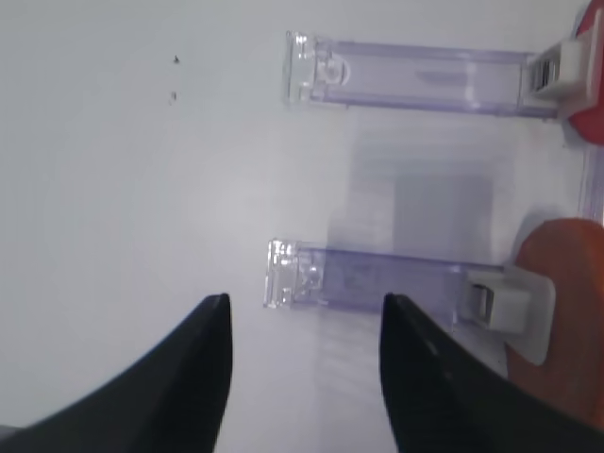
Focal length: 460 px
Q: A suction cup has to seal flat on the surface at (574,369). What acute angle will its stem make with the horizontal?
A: about 4°
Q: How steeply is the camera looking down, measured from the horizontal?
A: about 84°
